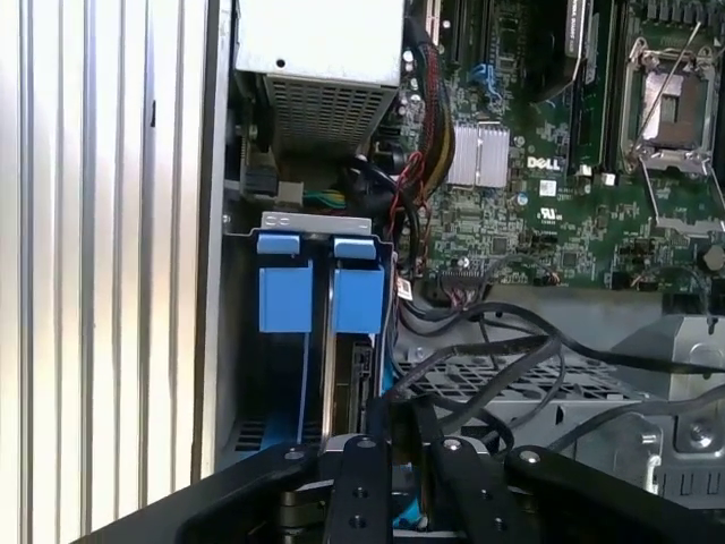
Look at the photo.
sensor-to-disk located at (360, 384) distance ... 191 mm
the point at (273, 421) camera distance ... 258 mm
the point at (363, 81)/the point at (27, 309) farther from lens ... the point at (27, 309)
